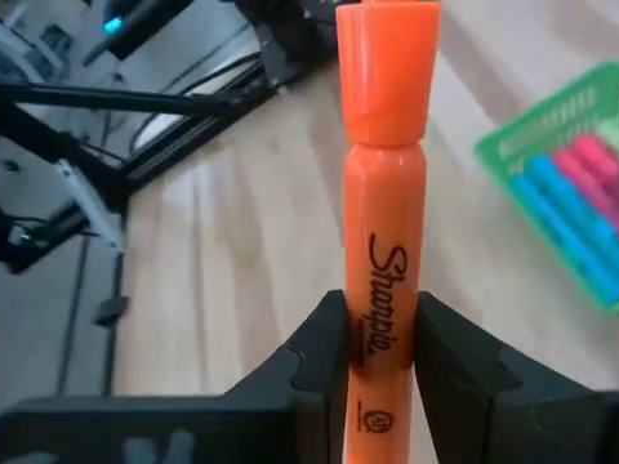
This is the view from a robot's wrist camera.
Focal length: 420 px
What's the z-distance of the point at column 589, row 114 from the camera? 29.2 cm
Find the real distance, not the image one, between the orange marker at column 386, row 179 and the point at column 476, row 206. 29.5 cm
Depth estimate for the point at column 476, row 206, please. 34.4 cm
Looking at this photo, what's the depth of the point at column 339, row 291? 10.5 cm
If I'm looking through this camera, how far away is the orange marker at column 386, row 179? 7.8 cm
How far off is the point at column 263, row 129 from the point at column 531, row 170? 36.0 cm
